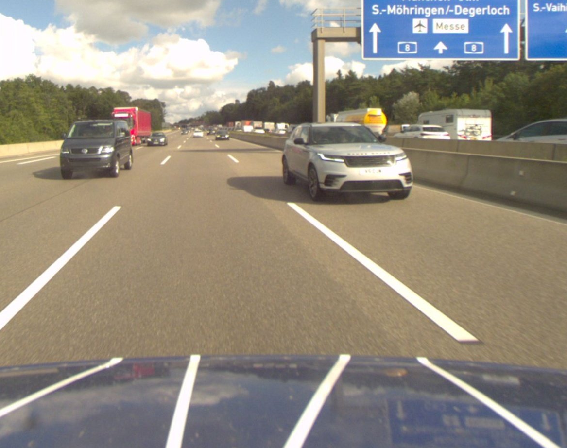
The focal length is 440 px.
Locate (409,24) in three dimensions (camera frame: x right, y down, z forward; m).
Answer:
(7.00, -11.41, 25.31)

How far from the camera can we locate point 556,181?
882 cm

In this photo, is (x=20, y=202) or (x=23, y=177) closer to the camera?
(x=20, y=202)

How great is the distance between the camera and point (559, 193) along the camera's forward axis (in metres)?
8.78

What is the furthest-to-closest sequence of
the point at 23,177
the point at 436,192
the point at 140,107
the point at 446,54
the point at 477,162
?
1. the point at 140,107
2. the point at 446,54
3. the point at 23,177
4. the point at 436,192
5. the point at 477,162

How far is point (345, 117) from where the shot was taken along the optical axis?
2027 inches

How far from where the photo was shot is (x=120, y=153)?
1448cm

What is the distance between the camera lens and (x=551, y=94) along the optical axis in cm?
5048

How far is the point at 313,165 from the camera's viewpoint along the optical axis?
1132 centimetres

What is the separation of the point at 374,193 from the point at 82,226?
6921 mm

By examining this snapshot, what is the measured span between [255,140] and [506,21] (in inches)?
1026

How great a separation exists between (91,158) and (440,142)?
1110 cm

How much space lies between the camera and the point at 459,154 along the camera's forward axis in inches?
550

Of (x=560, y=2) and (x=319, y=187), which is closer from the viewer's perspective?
(x=319, y=187)

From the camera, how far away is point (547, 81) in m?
51.5

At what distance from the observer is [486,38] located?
26332mm

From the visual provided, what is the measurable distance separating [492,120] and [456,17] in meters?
7.35

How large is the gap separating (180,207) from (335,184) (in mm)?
5055

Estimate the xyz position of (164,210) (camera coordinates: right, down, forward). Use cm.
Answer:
(-252, -28, 907)

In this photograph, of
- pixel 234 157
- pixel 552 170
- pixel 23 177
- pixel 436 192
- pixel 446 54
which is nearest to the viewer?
pixel 552 170

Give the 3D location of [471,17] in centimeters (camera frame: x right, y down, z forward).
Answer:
(1047, -1185, 2593)

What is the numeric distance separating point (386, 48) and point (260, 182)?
16.1 m

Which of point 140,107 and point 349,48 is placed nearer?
point 349,48
